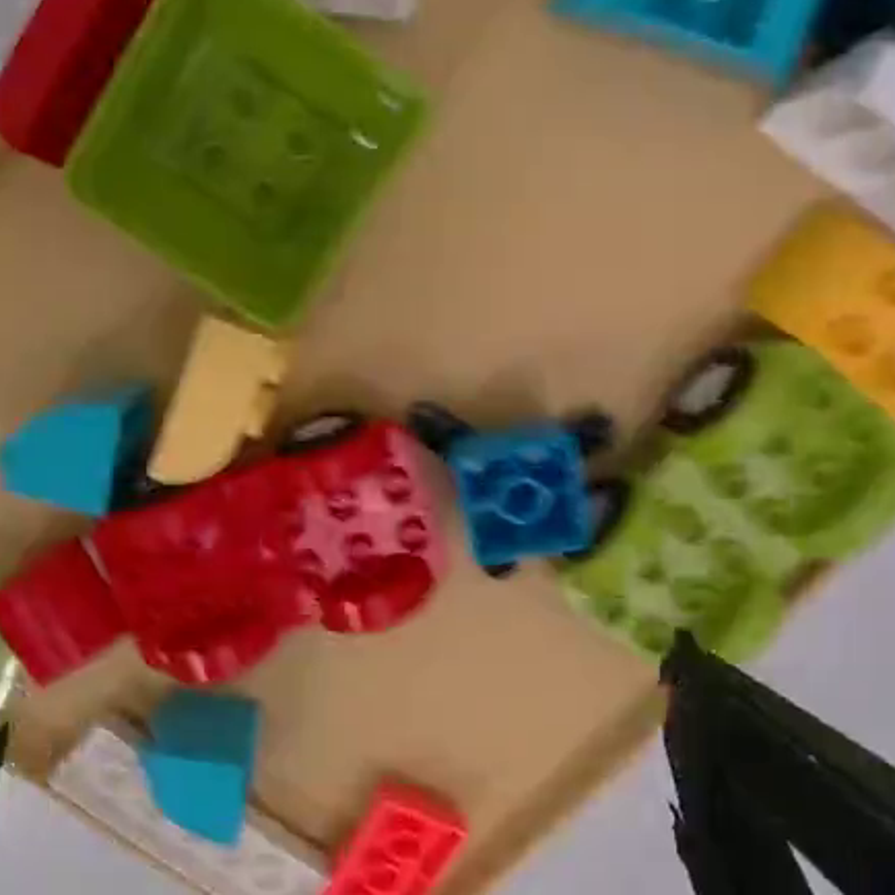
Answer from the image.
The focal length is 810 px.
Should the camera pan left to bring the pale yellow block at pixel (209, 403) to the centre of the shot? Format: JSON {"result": "yes"}
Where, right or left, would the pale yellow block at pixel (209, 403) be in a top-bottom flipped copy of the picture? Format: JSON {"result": "left"}
